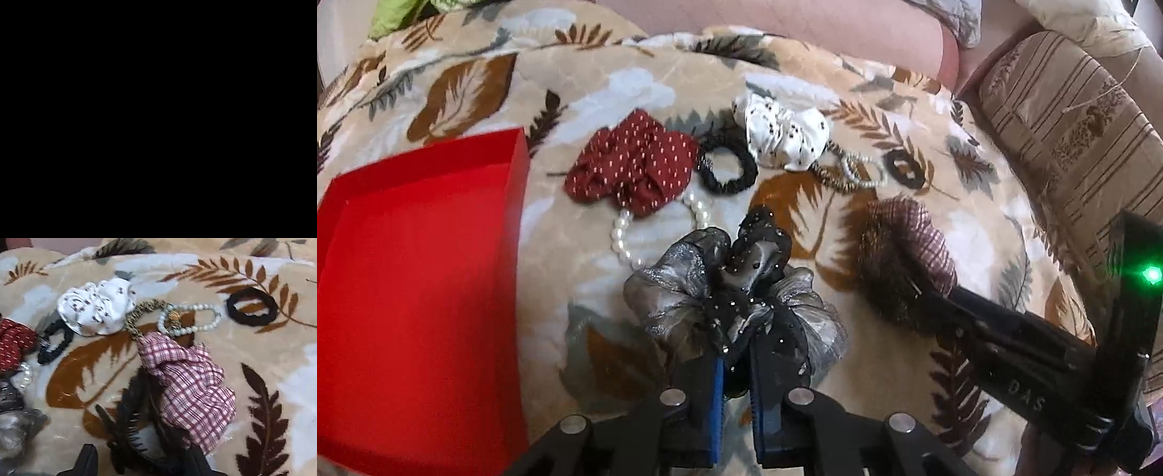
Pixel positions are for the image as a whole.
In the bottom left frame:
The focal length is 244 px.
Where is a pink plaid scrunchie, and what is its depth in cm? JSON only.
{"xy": [193, 386], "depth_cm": 14.2}
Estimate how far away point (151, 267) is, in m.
0.318
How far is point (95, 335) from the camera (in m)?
0.257
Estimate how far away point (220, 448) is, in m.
0.160
